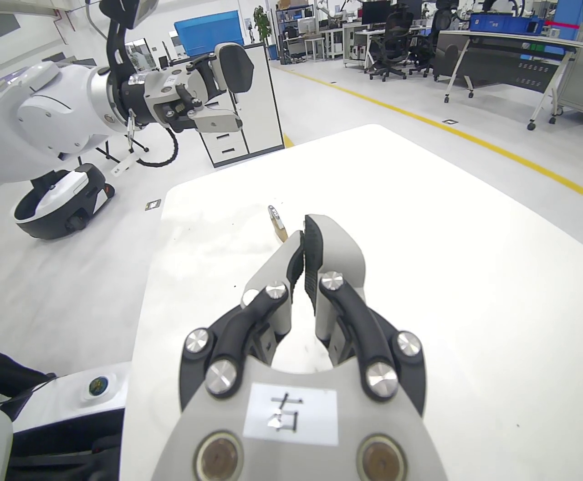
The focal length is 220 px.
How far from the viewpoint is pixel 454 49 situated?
10.259 feet

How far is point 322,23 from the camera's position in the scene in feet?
16.64

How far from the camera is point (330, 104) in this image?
136.87 inches

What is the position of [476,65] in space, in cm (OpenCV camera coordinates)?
(219.2, -197.8, 244.9)

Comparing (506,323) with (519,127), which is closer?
(506,323)

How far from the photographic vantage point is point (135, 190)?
2.38 metres

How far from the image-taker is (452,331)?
21.6cm

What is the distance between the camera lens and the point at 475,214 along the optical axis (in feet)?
1.05

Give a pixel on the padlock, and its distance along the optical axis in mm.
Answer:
(277, 222), 324 mm

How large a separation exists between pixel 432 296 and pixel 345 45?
21.160 ft

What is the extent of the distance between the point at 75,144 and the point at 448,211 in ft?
1.76

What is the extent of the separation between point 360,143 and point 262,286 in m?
0.54

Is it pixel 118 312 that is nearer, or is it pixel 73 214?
pixel 118 312

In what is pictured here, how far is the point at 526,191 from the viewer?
54.98 inches

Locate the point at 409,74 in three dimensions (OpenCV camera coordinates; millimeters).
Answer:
(2309, -3135, 4284)

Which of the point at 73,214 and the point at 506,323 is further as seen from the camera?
the point at 73,214

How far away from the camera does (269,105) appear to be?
2.10 meters

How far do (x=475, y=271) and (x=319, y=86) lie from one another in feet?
16.69
